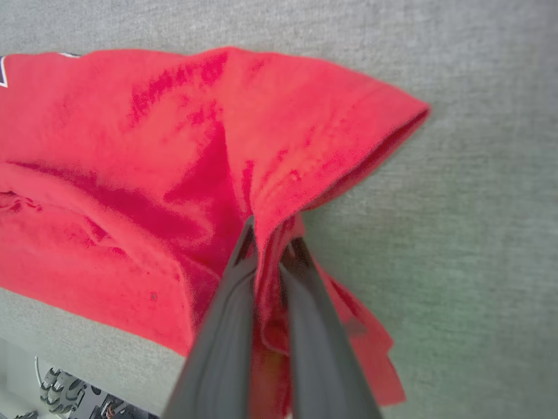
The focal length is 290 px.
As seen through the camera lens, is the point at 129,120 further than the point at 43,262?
No

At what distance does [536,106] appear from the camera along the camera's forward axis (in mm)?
92

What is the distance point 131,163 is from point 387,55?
4.90 inches

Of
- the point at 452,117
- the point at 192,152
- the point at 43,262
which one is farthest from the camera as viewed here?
the point at 43,262

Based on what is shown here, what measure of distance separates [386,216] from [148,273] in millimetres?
117

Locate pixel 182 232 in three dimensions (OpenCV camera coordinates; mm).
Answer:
(-46, 11, 132)

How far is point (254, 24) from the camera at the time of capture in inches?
4.62

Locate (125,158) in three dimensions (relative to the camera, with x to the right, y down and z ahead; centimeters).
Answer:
(-7.9, -2.6, 14.1)

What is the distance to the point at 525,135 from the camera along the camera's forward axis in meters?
0.09

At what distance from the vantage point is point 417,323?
0.11m

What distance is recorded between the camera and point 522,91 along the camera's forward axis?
0.09 meters

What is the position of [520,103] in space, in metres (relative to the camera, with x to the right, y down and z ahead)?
(0.079, -0.035, 0.093)

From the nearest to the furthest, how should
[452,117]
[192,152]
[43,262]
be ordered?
[452,117] < [192,152] < [43,262]

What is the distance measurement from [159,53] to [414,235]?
13.6 centimetres

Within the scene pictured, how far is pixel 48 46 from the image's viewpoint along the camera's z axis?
0.16 meters

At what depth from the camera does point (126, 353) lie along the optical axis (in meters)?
0.16

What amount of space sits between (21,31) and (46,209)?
0.12m

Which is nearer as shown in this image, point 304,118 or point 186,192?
point 304,118

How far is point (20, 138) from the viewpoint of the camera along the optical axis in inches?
6.58

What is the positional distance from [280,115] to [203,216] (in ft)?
0.19

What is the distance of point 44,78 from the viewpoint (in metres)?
0.15

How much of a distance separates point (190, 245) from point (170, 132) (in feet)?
0.17
